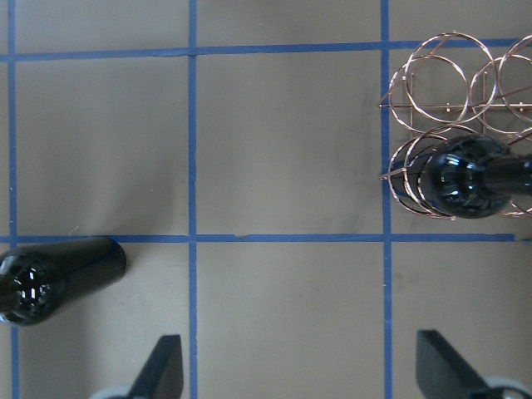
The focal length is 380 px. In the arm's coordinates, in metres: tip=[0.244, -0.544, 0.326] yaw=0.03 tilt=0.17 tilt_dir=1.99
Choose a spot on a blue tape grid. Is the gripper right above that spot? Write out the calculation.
Blue tape grid: at (385, 45)
Going straight down, the gripper lands at: (296, 262)
Error right in the picture ≈ 0.118 m
Error up in the picture ≈ 0.268 m
Picture right, in the arm's axes = (cos(yaw), sin(yaw)) = (cos(0.03), sin(0.03)) = (1.000, 0.030)
Picture up, in the arm's axes = (-sin(yaw), cos(yaw)) = (-0.030, 1.000)
Move = error right × picture right + error up × picture up = 0.118 × (1.000, 0.030) + 0.268 × (-0.030, 1.000) = (0.110, 0.272) m
Target = tip + move = (0.244, -0.544) + (0.110, 0.272) = (0.354, -0.272) m
Distance to move = √(0.110² + 0.272²) = 0.293 m
Lined up (within 0.02 m)? 0.293 ≥ 0.02, so no
